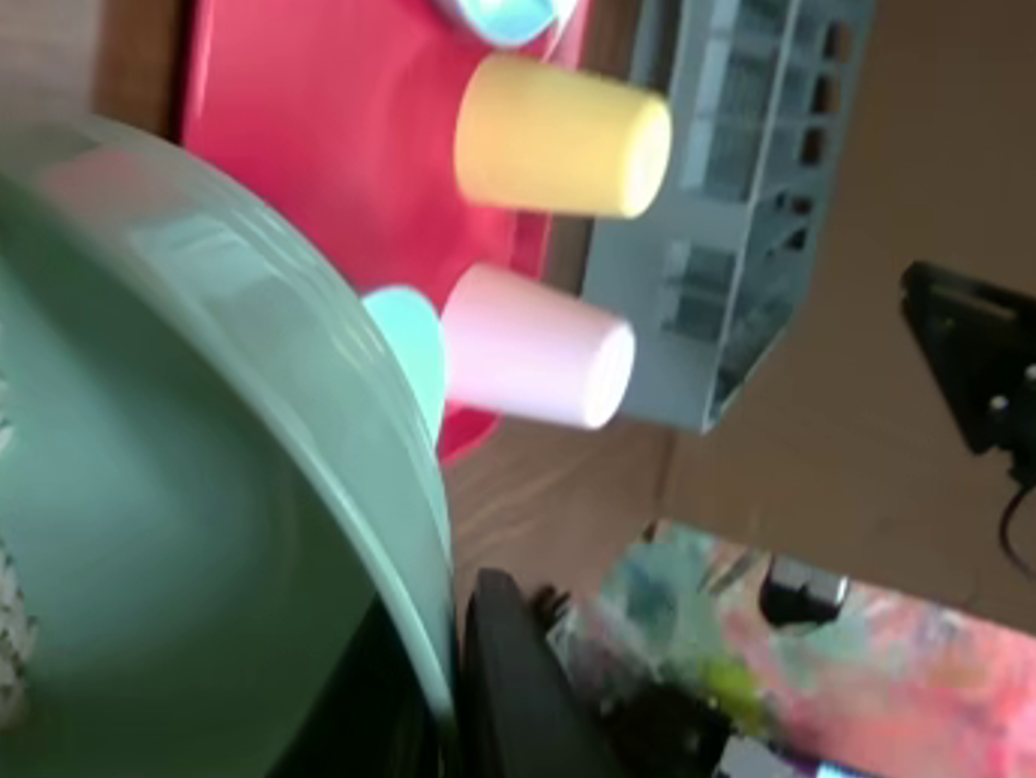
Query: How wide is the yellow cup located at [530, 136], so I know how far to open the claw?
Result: 2.5 inches
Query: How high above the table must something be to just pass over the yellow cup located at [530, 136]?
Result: 3.4 inches
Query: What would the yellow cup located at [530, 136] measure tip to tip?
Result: 3.6 inches
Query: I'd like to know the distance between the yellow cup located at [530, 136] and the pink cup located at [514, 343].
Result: 3.9 inches
